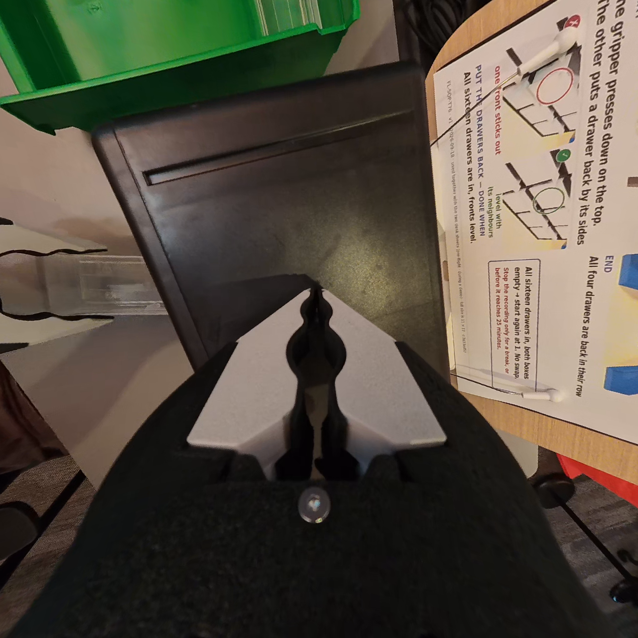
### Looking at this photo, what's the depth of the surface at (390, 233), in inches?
In camera coordinates, the surface at (390, 233) has a depth of 5.9 inches.

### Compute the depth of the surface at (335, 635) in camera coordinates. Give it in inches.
The photo places the surface at (335, 635) at a depth of 1.4 inches.

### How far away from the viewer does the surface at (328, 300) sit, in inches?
The depth of the surface at (328, 300) is 4.7 inches.

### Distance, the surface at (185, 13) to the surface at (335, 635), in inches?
The 3D distance between the surface at (185, 13) and the surface at (335, 635) comes to 17.4 inches.

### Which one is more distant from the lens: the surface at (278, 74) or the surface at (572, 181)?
Of the surface at (278, 74) and the surface at (572, 181), the more distant from the viewpoint is the surface at (278, 74).

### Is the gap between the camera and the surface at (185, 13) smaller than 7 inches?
no

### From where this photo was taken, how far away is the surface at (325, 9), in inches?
The range from the camera to the surface at (325, 9) is 9.8 inches.

